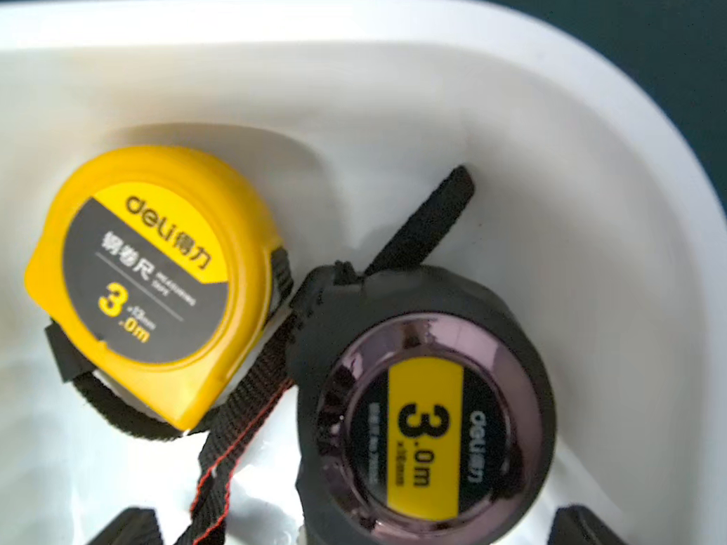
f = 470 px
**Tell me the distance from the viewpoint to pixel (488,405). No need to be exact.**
0.10m

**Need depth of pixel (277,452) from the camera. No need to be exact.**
0.15m

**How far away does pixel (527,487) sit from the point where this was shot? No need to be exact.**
0.10m

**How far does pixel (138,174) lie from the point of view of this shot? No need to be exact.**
0.10m

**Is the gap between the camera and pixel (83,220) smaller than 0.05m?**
no

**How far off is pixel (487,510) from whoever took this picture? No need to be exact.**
0.10m

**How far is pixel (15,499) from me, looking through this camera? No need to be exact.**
0.13m

